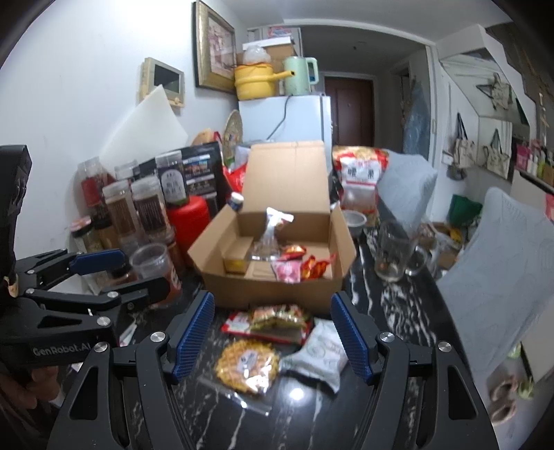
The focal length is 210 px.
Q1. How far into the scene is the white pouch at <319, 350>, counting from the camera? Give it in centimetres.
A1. 25.4 cm

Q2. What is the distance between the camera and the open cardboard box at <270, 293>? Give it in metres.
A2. 0.333 m

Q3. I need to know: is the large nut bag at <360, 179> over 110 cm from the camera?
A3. no

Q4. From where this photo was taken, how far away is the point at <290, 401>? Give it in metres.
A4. 0.221 m

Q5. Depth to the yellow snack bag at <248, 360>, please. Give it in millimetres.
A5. 256 mm

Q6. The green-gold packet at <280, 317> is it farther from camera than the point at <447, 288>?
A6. no

